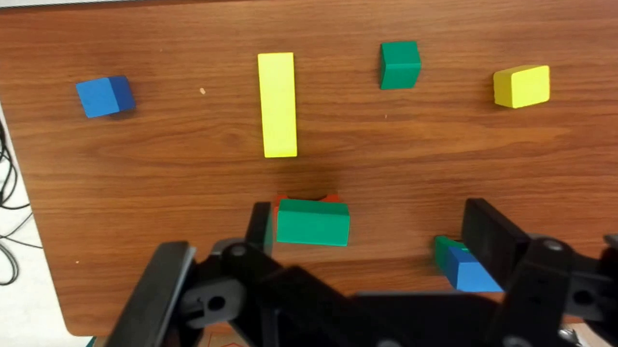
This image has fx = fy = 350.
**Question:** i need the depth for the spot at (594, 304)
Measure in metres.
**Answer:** Approximately 0.113 m.

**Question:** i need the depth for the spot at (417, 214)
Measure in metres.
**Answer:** Approximately 0.354 m.

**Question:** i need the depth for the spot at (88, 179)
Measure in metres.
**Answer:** Approximately 0.349 m.

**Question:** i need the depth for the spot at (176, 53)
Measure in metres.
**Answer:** Approximately 0.311 m.

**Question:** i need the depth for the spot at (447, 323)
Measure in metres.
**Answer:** Approximately 0.085 m.

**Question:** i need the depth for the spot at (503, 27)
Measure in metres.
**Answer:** Approximately 0.299 m.

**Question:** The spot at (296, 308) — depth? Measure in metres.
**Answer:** 0.082 m.

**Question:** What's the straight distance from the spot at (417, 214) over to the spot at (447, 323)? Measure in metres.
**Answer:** Close to 0.279 m.

